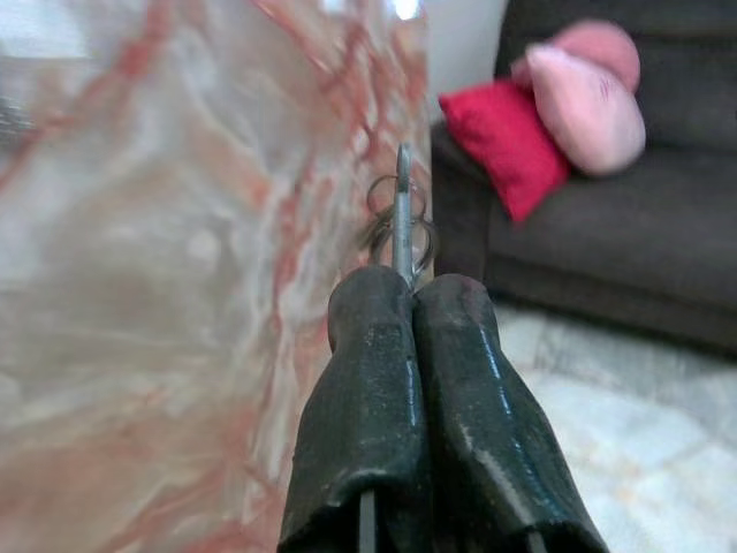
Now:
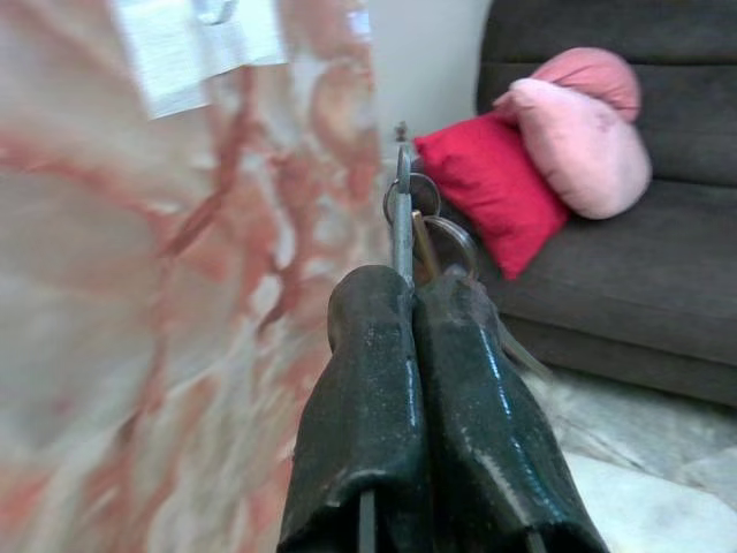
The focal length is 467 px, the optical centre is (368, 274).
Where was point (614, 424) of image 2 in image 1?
[600, 356]
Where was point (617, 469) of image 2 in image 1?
[600, 389]
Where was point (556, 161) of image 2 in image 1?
[562, 121]
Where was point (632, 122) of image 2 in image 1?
[630, 89]
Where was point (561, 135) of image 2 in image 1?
[567, 98]
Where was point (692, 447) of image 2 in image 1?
[666, 375]
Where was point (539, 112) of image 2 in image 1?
[550, 77]
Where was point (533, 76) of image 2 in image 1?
[547, 44]
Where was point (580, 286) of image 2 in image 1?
[577, 230]
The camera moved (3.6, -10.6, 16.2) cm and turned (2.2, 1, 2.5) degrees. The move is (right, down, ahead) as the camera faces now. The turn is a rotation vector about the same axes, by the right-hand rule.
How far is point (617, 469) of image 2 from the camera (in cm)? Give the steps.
Match in image 1: (600, 389)
Lens distortion: small
Corrected for the turn = (600, 389) rotated by (-2.2, -1, -2.5) degrees = (597, 397)
Disparity in y = 397 - 469 = -72 px
Pixels from centre = 397 - 274 = 123 px
Depth = (focal length · move down - pixels from centre · move ahead) / disparity = (467 · (-10.6) - 123 · 16.2) / (-72) = (-4950.2 - 1992.6) / (-72) = -6942.8 / (-72) = 96.4 cm
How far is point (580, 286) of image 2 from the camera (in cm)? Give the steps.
Match in image 1: (577, 230)
Lens distortion: small
Corrected for the turn = (577, 230) rotated by (-2.2, -1, -2.5) degrees = (565, 240)
Disparity in y = 240 - 286 = -46 px
Pixels from centre = 240 - 274 = -34 px
Depth = (focal length · move down - pixels from centre · move ahead) / disparity = (467 · (-10.6) - (-34) · 16.2) / (-46) = (-4950.2 - (-550.8)) / (-46) = -4399.4 / (-46) = 95.6 cm
